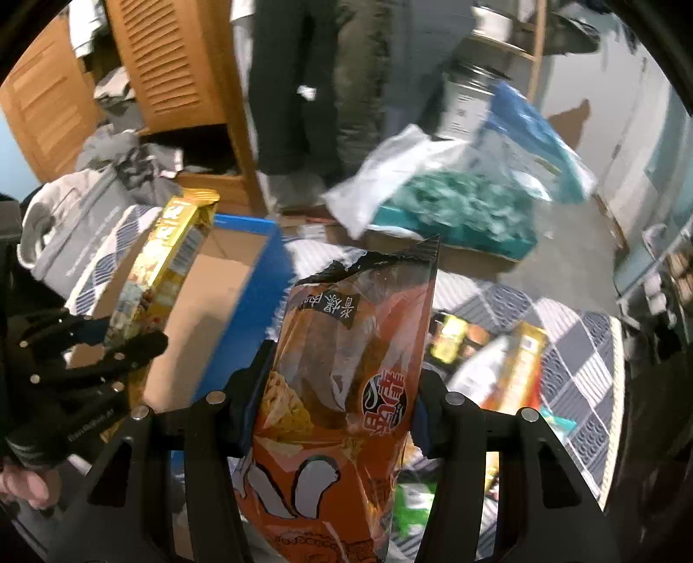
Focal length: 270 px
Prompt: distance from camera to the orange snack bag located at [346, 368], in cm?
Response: about 8.6 cm

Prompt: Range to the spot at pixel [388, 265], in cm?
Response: about 10.4 cm

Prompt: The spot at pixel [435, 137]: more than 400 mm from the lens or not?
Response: yes

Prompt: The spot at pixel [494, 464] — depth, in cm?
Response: about 17.5 cm

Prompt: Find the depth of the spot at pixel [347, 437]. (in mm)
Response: about 74 mm

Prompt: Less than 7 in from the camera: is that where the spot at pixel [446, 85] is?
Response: no

